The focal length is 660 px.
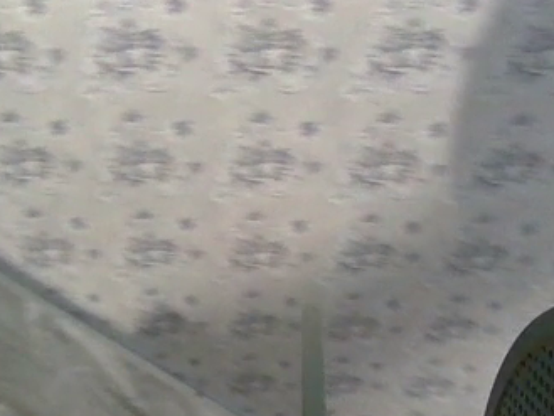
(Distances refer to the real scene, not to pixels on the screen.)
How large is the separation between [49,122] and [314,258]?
0.724 feet

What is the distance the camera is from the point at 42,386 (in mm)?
518

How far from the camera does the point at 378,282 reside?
0.544 meters

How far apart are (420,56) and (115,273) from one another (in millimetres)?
307

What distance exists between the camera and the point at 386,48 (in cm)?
41.8

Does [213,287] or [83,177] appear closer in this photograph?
[83,177]

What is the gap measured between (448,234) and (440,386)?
0.638 feet

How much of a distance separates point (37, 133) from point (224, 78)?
0.144 metres

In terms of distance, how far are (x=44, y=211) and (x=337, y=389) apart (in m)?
0.320

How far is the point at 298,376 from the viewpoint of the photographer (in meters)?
0.631

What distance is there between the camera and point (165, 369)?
63.6 centimetres

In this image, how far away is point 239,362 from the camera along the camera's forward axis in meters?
0.625

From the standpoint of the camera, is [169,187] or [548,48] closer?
[548,48]

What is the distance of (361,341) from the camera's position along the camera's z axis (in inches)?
23.28

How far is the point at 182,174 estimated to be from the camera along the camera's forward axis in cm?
49.2

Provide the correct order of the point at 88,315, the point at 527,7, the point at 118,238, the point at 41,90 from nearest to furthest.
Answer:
the point at 527,7 < the point at 41,90 < the point at 118,238 < the point at 88,315

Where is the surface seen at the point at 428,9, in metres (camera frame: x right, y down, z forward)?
(0.090, -0.117, 0.400)

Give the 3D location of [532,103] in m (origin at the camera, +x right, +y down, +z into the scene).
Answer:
(0.167, -0.068, 0.431)

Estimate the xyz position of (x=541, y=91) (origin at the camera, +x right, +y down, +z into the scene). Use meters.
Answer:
(0.170, -0.074, 0.425)

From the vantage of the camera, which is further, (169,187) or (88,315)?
(88,315)

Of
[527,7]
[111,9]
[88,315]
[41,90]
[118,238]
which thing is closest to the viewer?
[527,7]

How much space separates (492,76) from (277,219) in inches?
7.38

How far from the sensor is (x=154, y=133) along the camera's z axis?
0.473 m
